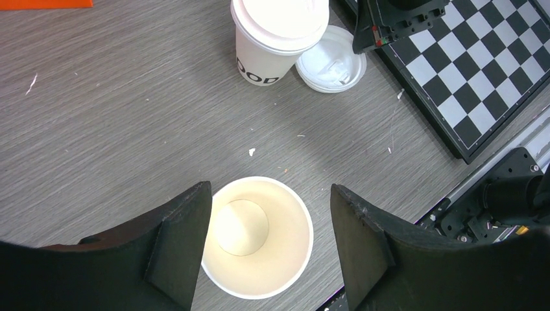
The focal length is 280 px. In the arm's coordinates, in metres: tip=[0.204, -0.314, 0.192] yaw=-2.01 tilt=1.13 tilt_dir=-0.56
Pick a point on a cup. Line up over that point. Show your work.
Cup: pixel (258, 245)
Spot straight below the gripper: (236, 208)
Error right in the picture: about 0.025 m
Error up in the picture: about -0.040 m
Picture right, in the arm's axes = (cos(yaw), sin(yaw)) = (cos(-2.01), sin(-2.01)) = (-0.425, -0.905)
Picture up, in the arm's axes = (-sin(yaw), cos(yaw)) = (0.905, -0.425)
Move = error right * picture right + error up * picture up = 0.025 * (-0.425, -0.905) + (-0.040) * (0.905, -0.425) = (-0.047, -0.006) m
Goal = tip + move = (0.204, -0.314) + (-0.047, -0.006) = (0.157, -0.320) m
Distance to move = sqrt((-0.047)^2 + (-0.006)^2) = 0.047 m
Already lined up (within 0.02 m)? 0.047 >= 0.02, so no
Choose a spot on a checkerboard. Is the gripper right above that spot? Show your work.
Checkerboard: pixel (472, 64)
Spot straight below the gripper: (236, 208)
Error right in the picture: about 0.334 m
Error up in the picture: about 0.210 m
Picture right, in the arm's axes = (cos(yaw), sin(yaw)) = (cos(-2.01), sin(-2.01)) = (-0.425, -0.905)
Picture up, in the arm's axes = (-sin(yaw), cos(yaw)) = (0.905, -0.425)
Move = error right * picture right + error up * picture up = 0.334 * (-0.425, -0.905) + 0.210 * (0.905, -0.425) = (0.048, -0.392) m
Goal = tip + move = (0.204, -0.314) + (0.048, -0.392) = (0.252, -0.706) m
Distance to move = sqrt(0.048^2 + (-0.392)^2) = 0.395 m
Lined up (within 0.02 m)? 0.395 >= 0.02, so no
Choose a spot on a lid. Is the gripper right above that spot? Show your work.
Lid: pixel (283, 24)
Spot straight below the gripper: (236, 208)
Error right in the picture: about 0.023 m
Error up in the picture: about 0.147 m
Picture right, in the arm's axes = (cos(yaw), sin(yaw)) = (cos(-2.01), sin(-2.01)) = (-0.425, -0.905)
Picture up, in the arm's axes = (-sin(yaw), cos(yaw)) = (0.905, -0.425)
Move = error right * picture right + error up * picture up = 0.023 * (-0.425, -0.905) + 0.147 * (0.905, -0.425) = (0.123, -0.083) m
Goal = tip + move = (0.204, -0.314) + (0.123, -0.083) = (0.327, -0.397) m
Distance to move = sqrt(0.123^2 + (-0.083)^2) = 0.148 m
Lined up (within 0.02 m)? 0.148 >= 0.02, so no
